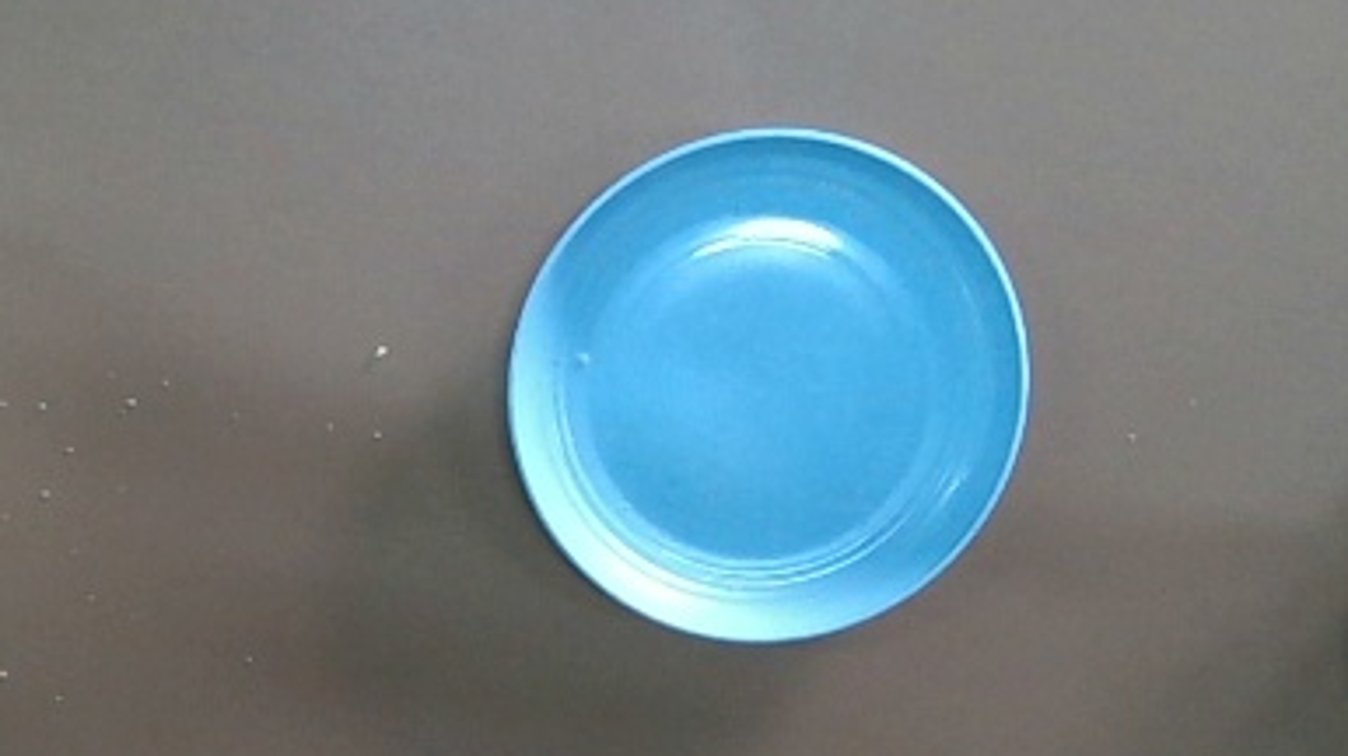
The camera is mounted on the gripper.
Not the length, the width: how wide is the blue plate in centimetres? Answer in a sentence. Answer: To fit around the blue plate, the fingers should spread 19.7 centimetres.
